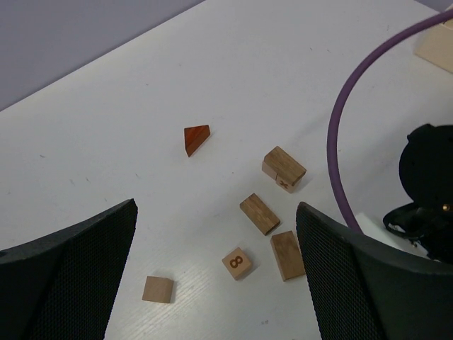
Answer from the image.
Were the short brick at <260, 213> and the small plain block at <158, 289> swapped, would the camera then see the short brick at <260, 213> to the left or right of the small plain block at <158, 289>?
Left.
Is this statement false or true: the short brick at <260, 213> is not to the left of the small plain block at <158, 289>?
True.
